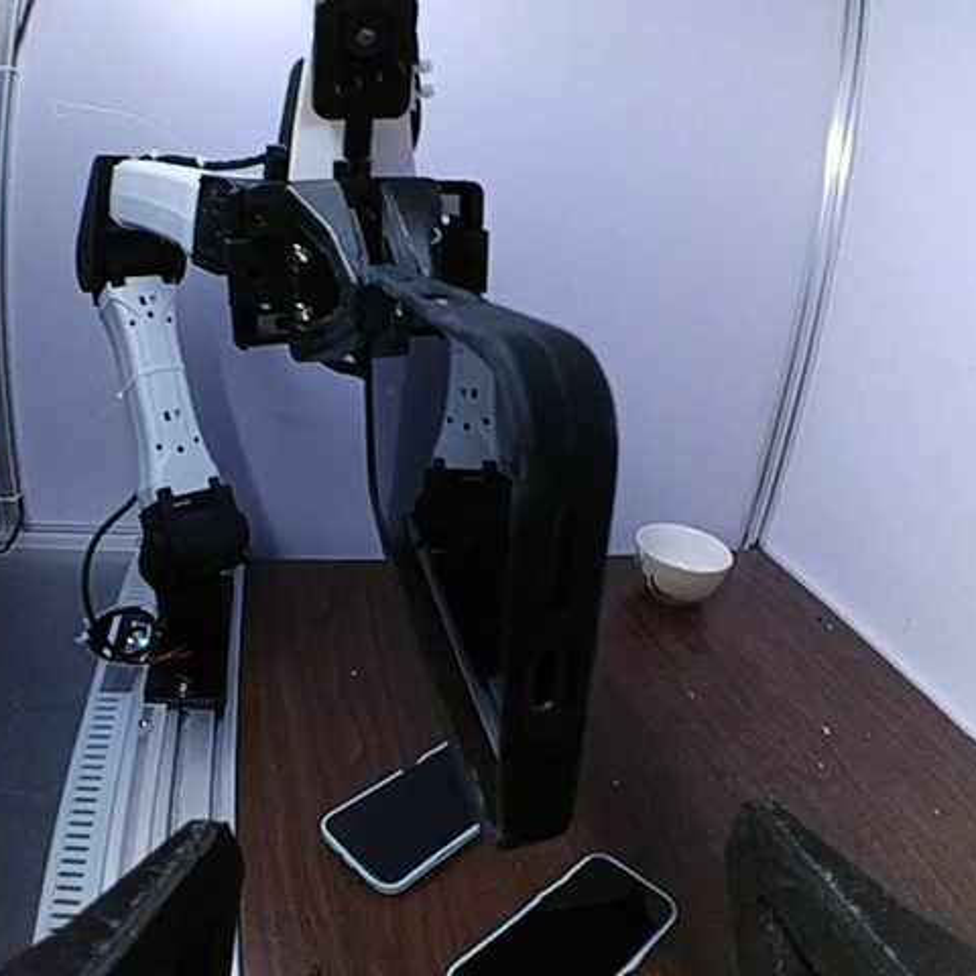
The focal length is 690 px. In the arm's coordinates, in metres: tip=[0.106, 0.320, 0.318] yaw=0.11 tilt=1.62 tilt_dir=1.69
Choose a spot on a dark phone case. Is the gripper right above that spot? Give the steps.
Dark phone case: at (556, 417)
Spot straight below the gripper: (485, 852)
Error right in the image ≈ -0.001 m
Error up in the image ≈ -0.003 m
Image right, in the arm's axes = (cos(yaw), sin(yaw)) = (cos(0.11), sin(0.11)) = (0.994, 0.110)
Image up, in the arm's axes = (-sin(yaw), cos(yaw)) = (-0.110, 0.994)
Move = error right · image right + error up · image up = -0.001 · (0.994, 0.110) + (-0.003) · (-0.110, 0.994) = (-0.001, -0.003) m
Goal = tip + move = (0.106, 0.320) + (-0.001, -0.003) = (0.105, 0.317) m
Distance to move = √((-0.001)² + (-0.003)²) = 0.003 m
Lined up (within 0.02 m)? 0.003 < 0.02, so yes
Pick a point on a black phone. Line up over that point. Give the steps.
Black phone: at (411, 822)
Spot straight below the gripper: (485, 852)
Error right in the image ≈ -0.012 m
Error up in the image ≈ 0.257 m
Image right, in the arm's axes = (cos(yaw), sin(yaw)) = (cos(0.11), sin(0.11)) = (0.994, 0.110)
Image up, in the arm's axes = (-sin(yaw), cos(yaw)) = (-0.110, 0.994)
Move = error right · image right + error up · image up = -0.012 · (0.994, 0.110) + 0.257 · (-0.110, 0.994) = (-0.040, 0.254) m
Goal = tip + move = (0.106, 0.320) + (-0.040, 0.254) = (0.066, 0.574) m
Distance to move = √((-0.040)² + 0.254²) = 0.257 m
Already lined up (within 0.02 m)? 0.257 ≥ 0.02, so no
